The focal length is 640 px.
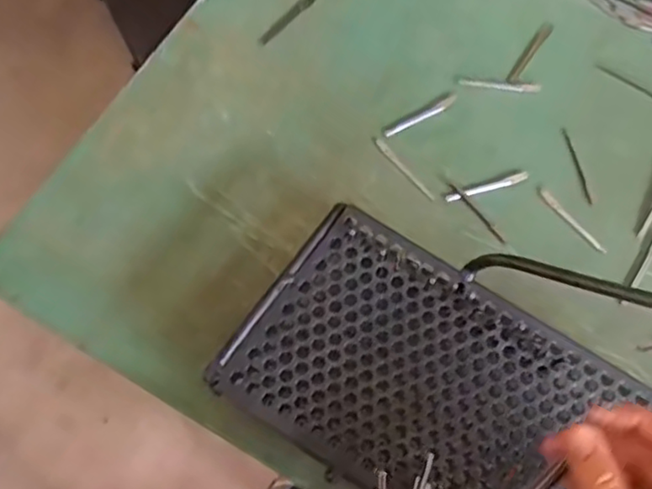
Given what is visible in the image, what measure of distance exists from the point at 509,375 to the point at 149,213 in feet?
0.959

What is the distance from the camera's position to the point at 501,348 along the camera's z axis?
1.253 ft

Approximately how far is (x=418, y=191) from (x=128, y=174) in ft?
0.732

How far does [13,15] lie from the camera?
1.334 metres

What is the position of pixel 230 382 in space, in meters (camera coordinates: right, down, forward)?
(-0.058, 0.085, 0.388)

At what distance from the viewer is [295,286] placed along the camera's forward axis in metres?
0.404

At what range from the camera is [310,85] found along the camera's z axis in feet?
1.780

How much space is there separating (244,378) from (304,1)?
34.1cm

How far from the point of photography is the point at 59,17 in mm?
1360

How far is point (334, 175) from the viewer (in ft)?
1.659

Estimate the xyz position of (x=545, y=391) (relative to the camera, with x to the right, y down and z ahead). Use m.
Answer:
(0.133, 0.089, 0.369)

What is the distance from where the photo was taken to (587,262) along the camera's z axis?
463 mm

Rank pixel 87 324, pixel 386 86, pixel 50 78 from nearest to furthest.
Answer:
pixel 87 324 < pixel 386 86 < pixel 50 78

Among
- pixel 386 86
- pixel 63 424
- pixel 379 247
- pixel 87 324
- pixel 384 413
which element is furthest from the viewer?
pixel 63 424

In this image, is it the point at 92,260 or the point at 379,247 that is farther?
the point at 92,260

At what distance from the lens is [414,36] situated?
0.547m

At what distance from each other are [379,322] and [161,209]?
0.205 meters

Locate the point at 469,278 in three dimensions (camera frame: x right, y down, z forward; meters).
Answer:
(0.092, 0.022, 0.400)

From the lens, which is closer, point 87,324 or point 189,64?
point 87,324

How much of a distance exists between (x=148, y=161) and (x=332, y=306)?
0.694ft

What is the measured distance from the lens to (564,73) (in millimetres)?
535

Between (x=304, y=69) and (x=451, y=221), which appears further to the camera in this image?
(x=304, y=69)

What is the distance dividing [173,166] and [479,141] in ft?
0.786
